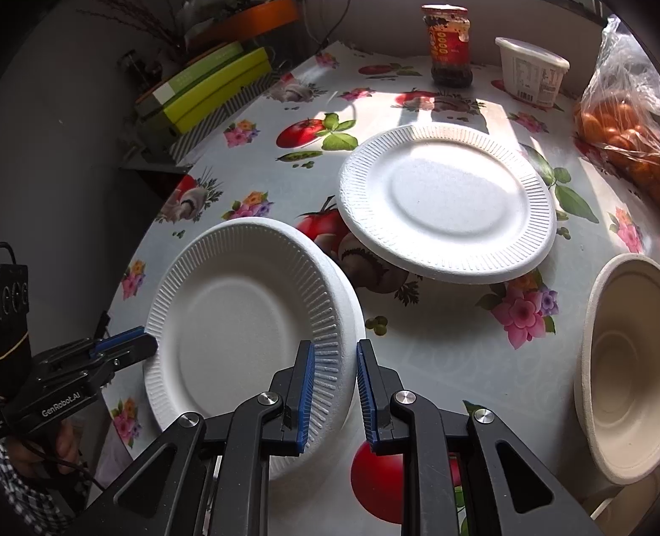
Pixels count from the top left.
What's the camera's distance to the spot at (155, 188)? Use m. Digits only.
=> 0.877
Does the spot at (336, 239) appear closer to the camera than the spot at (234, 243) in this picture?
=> Nope
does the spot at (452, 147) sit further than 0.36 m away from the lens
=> Nope
